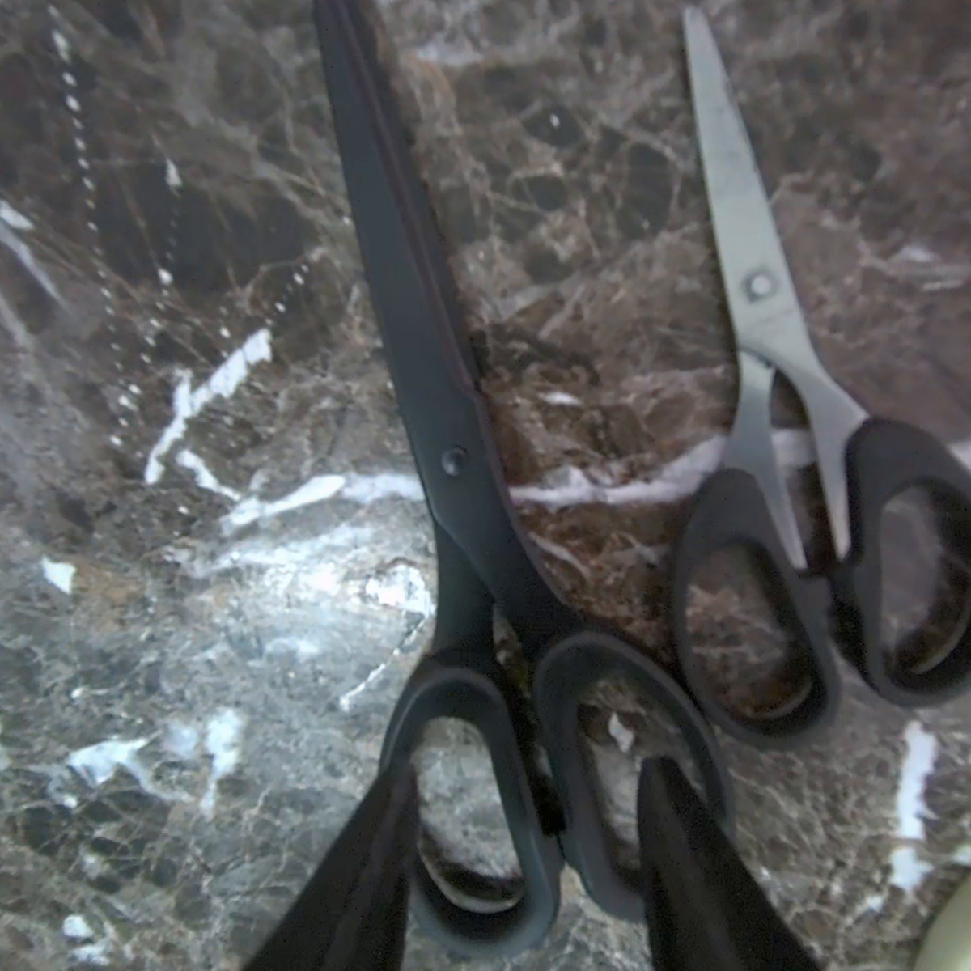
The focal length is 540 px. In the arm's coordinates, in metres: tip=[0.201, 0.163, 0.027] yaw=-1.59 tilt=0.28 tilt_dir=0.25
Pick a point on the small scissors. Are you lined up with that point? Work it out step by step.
Small scissors: pixel (759, 289)
Going straight down, the gripper lands at: (526, 741)
Error right in the picture ≈ 0.037 m
Error up in the picture ≈ 0.081 m
Picture right, in the arm's axes = (cos(yaw), sin(yaw)) = (cos(-1.59), sin(-1.59)) = (-0.019, -1.000)
Picture up, in the arm's axes = (-sin(yaw), cos(yaw)) = (1.000, -0.019)
Move = error right × picture right + error up × picture up = 0.037 × (-0.019, -1.000) + 0.081 × (1.000, -0.019) = (0.080, -0.039) m
New position = tip + move = (0.201, 0.163) + (0.080, -0.039) = (0.281, 0.124) m
Length of the move = √(0.080² + (-0.039)²) = 0.089 m
Lined up (within 0.02 m)? 0.089 ≥ 0.02, so no
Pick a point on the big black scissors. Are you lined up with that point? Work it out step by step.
Big black scissors: pixel (461, 470)
Going straight down, the gripper lands at: (526, 741)
Error right in the picture ≈ -0.012 m
Error up in the picture ≈ 0.052 m
Picture right, in the arm's axes = (cos(yaw), sin(yaw)) = (cos(-1.59), sin(-1.59)) = (-0.019, -1.000)
Picture up, in the arm's axes = (-sin(yaw), cos(yaw)) = (1.000, -0.019)
Move = error right × picture right + error up × picture up = -0.012 × (-0.019, -1.000) + 0.052 × (1.000, -0.019) = (0.052, 0.011) m
New position = tip + move = (0.201, 0.163) + (0.052, 0.011) = (0.253, 0.174) m
Length of the move = √(0.052² + 0.011²) = 0.053 m
Lined up (within 0.02 m)? 0.053 ≥ 0.02, so no
